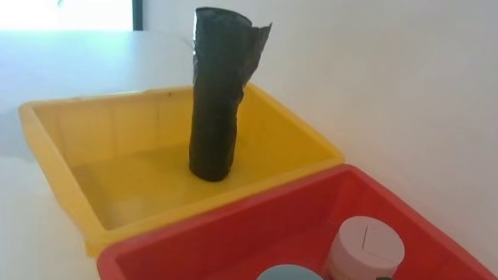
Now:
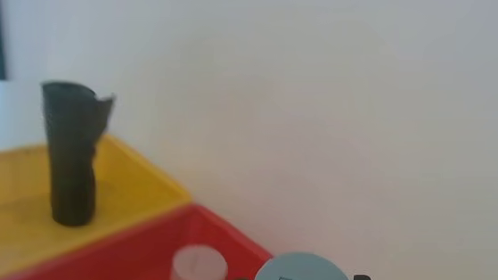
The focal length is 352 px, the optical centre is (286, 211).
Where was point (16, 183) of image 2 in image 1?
[158, 129]
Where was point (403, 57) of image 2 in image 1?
out of view
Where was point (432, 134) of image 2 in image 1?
out of view
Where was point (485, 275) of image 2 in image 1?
out of view
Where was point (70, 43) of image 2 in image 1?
out of view
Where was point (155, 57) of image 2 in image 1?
out of view
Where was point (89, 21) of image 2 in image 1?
out of view
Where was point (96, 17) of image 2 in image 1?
out of view
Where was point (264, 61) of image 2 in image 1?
out of view
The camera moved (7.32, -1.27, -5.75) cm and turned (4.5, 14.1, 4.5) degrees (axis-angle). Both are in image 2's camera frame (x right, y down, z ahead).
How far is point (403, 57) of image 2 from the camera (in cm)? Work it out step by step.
In image 1: out of view, so can't triangulate
Estimated depth ≈ 29.6 cm
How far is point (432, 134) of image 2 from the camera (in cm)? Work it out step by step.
In image 1: out of view, so can't triangulate
Estimated depth ≈ 30.0 cm
